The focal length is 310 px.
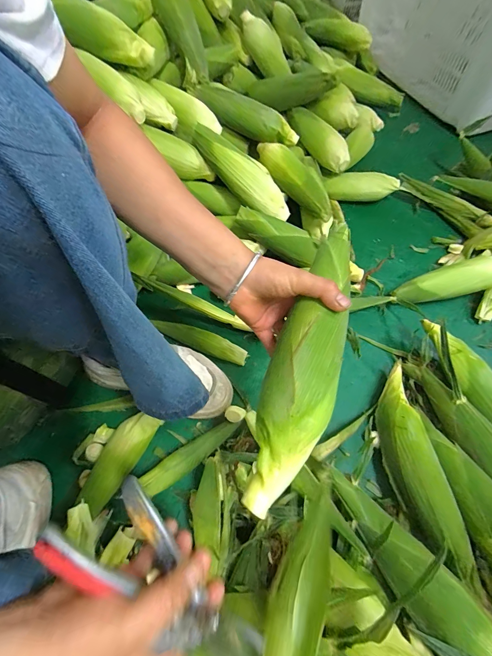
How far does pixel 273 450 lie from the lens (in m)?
0.28

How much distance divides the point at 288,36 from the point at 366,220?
0.59m

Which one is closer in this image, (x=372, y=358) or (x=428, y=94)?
(x=372, y=358)

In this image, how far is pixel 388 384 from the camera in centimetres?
51.3

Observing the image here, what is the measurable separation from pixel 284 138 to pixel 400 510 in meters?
0.73

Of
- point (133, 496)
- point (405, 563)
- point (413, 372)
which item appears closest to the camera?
point (133, 496)

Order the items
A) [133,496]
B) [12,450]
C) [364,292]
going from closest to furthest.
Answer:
1. [133,496]
2. [12,450]
3. [364,292]

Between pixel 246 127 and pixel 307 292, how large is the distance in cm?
55.6

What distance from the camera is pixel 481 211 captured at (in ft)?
2.31

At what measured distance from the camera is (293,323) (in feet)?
1.01

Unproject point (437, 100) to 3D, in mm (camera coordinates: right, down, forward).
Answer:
(589, -699, 957)

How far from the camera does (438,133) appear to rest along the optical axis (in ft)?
2.73

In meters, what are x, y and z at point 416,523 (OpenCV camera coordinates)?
(0.223, 0.256, 0.395)

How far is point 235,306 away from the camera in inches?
12.68

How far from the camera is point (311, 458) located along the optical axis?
1.428 feet

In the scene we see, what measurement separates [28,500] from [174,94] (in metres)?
0.75

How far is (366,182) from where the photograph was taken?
2.312 ft

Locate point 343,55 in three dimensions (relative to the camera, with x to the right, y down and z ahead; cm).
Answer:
(31.2, -86.5, 100.0)

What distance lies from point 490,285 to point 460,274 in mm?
68

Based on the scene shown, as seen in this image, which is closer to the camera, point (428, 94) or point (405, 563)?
point (405, 563)

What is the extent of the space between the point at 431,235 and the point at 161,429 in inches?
27.59

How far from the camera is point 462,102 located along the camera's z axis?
35.53 inches

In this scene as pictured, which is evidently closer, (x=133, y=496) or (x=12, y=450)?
(x=133, y=496)
